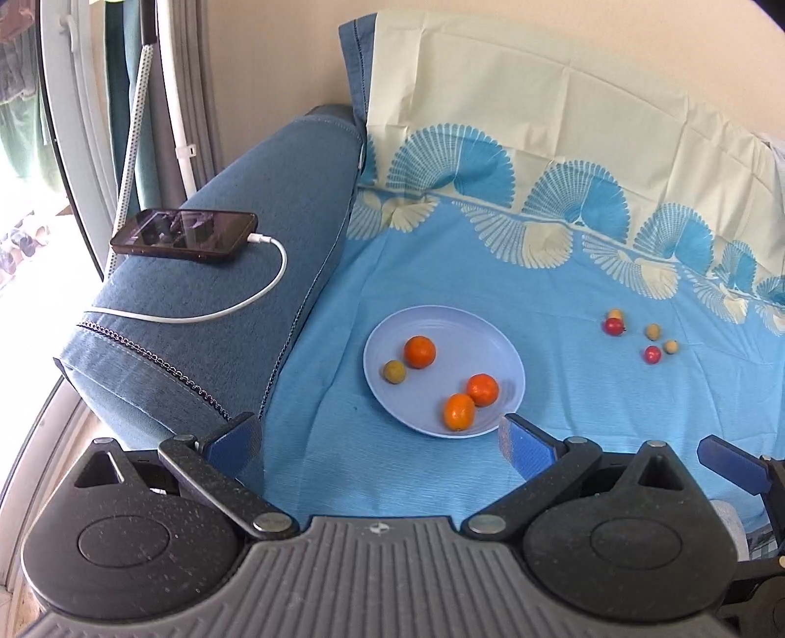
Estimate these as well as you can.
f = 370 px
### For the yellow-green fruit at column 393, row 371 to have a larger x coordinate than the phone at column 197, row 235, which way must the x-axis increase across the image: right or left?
right

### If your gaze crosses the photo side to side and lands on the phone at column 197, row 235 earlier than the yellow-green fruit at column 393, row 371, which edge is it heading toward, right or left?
right

